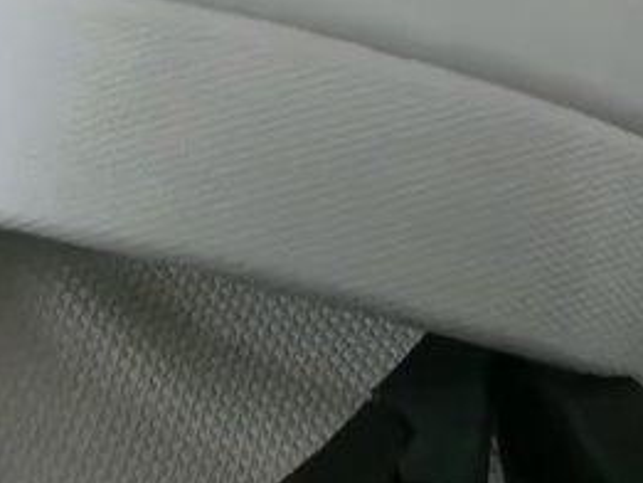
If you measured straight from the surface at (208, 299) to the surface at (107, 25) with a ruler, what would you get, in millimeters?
My estimate is 39 millimeters.

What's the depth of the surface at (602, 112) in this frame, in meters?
0.081 meters or so.

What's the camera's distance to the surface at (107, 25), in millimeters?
It's 80 millimeters away.

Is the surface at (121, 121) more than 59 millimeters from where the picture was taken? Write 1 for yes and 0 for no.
1

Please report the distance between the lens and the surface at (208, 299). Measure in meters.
It's about 0.105 meters away.

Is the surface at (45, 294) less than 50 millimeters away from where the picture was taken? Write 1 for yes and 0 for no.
0

